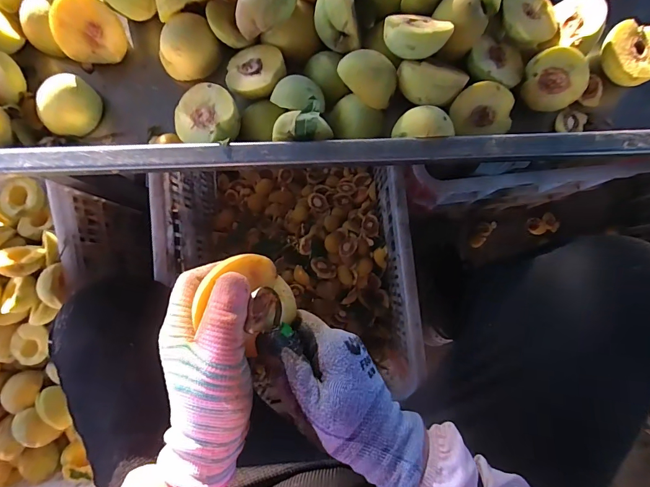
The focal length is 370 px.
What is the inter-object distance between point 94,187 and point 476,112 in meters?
0.707

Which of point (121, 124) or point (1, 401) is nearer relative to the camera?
point (121, 124)

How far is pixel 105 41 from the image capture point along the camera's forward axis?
396 mm

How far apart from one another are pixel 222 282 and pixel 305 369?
3.17 inches

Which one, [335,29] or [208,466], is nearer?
[208,466]

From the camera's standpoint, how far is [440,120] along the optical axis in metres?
0.343

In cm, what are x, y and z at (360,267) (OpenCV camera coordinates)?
(6.0, 4.1, 61.3)

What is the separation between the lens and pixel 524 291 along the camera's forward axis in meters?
0.352

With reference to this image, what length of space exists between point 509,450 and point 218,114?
1.414ft

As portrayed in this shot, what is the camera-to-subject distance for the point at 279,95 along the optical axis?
1.204 ft

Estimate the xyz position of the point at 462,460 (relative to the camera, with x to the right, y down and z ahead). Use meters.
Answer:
(0.097, 0.153, 0.252)

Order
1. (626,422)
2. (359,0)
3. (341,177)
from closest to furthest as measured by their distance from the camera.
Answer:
(626,422), (359,0), (341,177)

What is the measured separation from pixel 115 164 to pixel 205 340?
0.224 m

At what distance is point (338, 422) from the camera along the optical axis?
0.239 m

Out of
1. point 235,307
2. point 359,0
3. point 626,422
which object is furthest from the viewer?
point 359,0

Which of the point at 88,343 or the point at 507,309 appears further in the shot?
the point at 88,343

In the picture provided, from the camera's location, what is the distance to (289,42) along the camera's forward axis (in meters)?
0.384

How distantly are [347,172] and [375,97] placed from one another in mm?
330

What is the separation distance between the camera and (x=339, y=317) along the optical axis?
0.624 metres

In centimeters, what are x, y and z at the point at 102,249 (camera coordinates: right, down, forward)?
(-38.1, 1.1, 63.7)

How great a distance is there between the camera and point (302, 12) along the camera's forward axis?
37.9cm

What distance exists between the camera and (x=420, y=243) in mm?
773

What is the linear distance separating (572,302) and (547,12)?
299 mm
